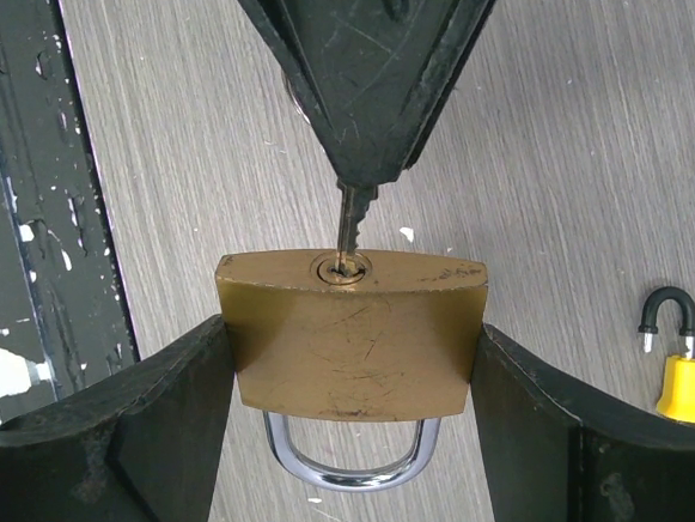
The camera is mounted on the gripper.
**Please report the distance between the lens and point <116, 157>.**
0.345 meters

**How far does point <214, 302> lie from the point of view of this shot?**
0.341 meters

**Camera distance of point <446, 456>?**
0.326 meters

